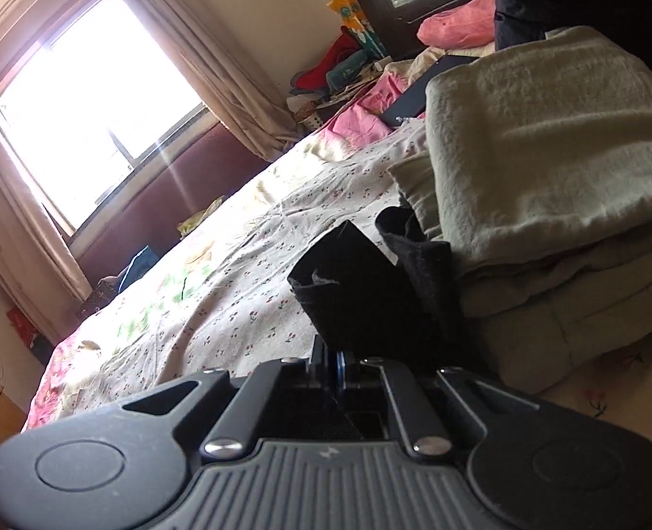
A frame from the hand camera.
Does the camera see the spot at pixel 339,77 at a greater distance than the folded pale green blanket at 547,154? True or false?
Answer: True.
